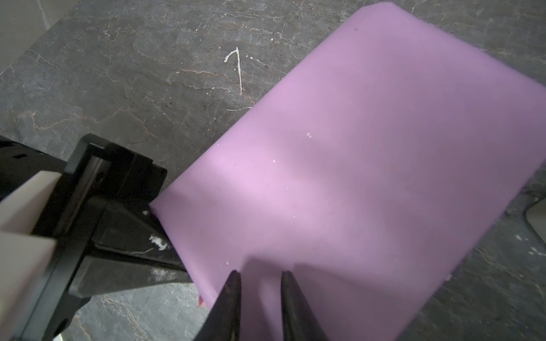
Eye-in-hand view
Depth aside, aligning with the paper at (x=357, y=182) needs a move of 5.3 centimetres to the right and 3.6 centimetres up.
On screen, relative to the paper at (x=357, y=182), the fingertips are lower.
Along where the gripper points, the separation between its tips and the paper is 2.7 centimetres.
